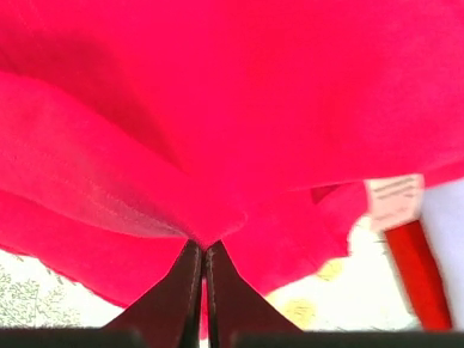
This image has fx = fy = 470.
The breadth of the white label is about 23 millimetres.
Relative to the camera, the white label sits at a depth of 203 millimetres.
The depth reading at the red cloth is 214 millimetres.
